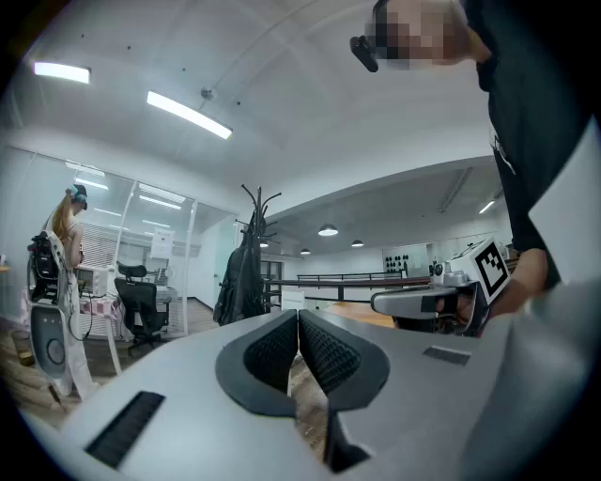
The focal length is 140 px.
So which is further, the spot at pixel <250, 148> or the spot at pixel <177, 313>? Format: JSON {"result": "spot at pixel <250, 148>"}
Pick the farther one: the rack located at <258, 212> or the spot at pixel <276, 111>. Format: JSON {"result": "spot at pixel <276, 111>"}
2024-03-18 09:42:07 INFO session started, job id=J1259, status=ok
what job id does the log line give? J1259
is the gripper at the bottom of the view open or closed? it looks mostly closed, with the tips of its black jaws meeting.
Measure how far the rack located at <258, 212> and the spot at pixel <361, 184> are from each other. (in m) Format: JSON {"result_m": 1.39}
How far off is the spot at pixel <374, 140> from whoever took this picture? (in m) Format: JSON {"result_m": 1.63}
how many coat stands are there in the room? just one
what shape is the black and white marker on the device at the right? the marker is square.
